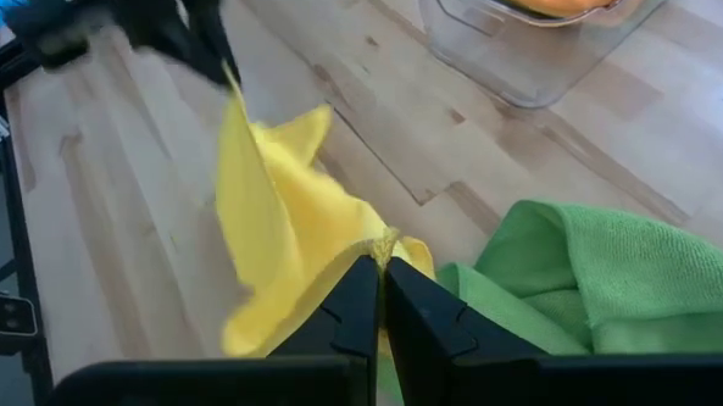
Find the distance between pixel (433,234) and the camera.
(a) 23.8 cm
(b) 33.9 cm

b

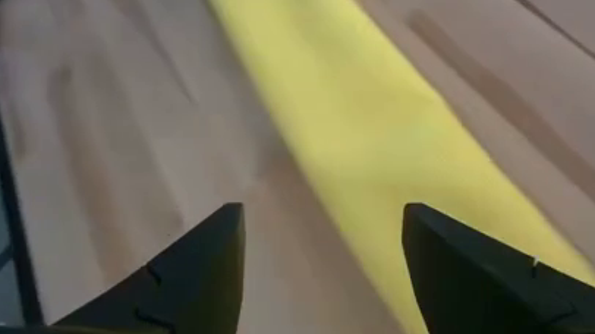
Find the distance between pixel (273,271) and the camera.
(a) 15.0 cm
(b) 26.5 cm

b

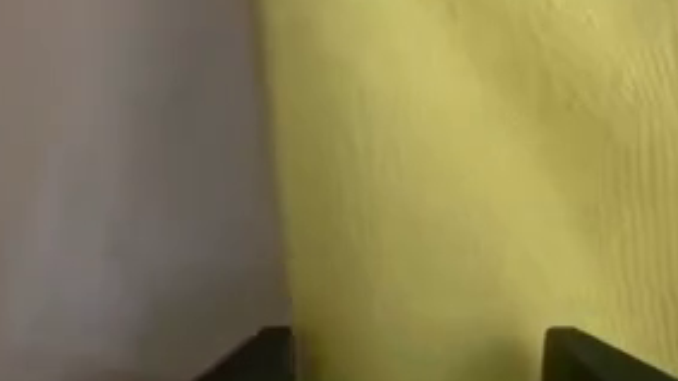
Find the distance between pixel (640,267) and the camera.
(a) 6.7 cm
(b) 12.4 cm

b

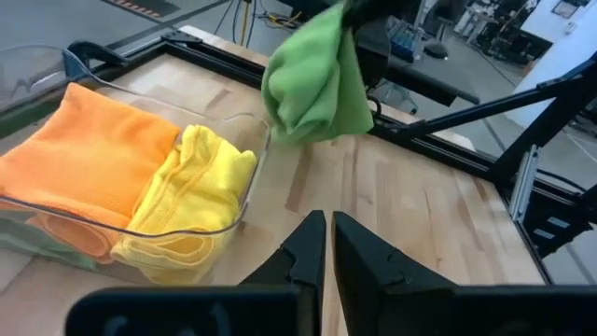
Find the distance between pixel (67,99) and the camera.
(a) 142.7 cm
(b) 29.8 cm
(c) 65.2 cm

b

